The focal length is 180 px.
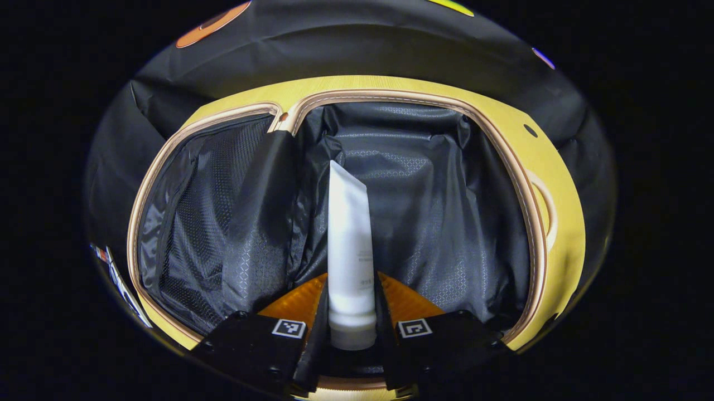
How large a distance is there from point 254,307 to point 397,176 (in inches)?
7.75

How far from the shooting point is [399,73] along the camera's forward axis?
301 mm

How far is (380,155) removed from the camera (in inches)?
7.82

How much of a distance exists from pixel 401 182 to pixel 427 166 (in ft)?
0.138

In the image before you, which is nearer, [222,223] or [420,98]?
[222,223]

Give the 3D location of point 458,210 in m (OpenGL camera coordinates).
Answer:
(0.115, -0.010, -0.174)

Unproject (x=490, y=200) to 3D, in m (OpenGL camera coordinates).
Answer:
(0.138, 0.003, -0.143)

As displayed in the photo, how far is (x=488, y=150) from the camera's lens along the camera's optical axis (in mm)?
144

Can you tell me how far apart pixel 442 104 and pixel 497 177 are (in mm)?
117

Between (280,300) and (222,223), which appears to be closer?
(280,300)

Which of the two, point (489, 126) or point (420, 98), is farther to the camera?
point (420, 98)

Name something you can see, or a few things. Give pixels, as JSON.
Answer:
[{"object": "white tube", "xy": [348, 245]}, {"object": "tabletop", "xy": [573, 111]}, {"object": "suitcase", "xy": [524, 184]}]

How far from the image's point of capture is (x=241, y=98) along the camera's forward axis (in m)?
0.303

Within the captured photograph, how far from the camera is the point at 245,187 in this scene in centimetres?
11.4

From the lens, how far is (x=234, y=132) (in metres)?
0.163

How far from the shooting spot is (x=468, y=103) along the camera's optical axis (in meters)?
0.153

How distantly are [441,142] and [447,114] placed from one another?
0.149 ft

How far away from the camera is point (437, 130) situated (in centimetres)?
19.6
